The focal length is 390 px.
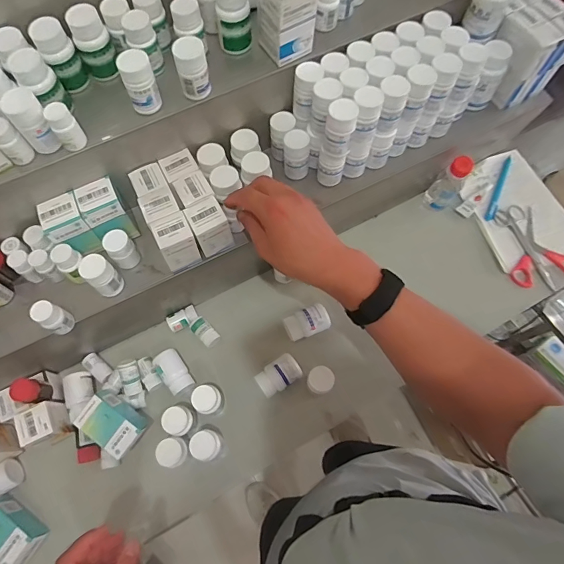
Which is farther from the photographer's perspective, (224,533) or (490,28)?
(224,533)

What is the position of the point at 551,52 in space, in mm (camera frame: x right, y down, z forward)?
(337, -288, 523)

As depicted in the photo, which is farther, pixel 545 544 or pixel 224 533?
pixel 224 533

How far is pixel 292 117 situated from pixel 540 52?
317mm

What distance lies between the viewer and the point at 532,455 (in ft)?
1.133

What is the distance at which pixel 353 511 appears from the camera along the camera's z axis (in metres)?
0.406

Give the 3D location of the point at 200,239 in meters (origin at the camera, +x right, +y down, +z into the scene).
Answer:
(-0.096, -0.049, 0.453)

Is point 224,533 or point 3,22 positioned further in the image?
point 224,533

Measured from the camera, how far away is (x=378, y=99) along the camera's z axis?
1.480 ft

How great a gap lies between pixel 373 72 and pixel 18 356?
0.583m

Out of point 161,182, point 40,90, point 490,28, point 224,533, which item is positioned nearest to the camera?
point 40,90

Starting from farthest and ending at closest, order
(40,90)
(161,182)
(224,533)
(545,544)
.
1. (224,533)
2. (161,182)
3. (40,90)
4. (545,544)

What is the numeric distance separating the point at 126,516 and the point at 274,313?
341mm

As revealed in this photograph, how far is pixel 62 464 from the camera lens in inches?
20.69

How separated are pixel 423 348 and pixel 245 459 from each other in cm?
29.9

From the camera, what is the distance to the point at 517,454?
36.3 cm

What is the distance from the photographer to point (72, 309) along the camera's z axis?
18.94 inches

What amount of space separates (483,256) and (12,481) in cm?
76.3

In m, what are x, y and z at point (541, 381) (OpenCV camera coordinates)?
(0.246, 0.095, 0.395)

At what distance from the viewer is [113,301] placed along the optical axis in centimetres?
48.7

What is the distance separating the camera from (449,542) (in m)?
0.300

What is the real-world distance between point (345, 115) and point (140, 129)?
0.768 feet

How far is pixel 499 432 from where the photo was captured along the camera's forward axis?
1.303ft
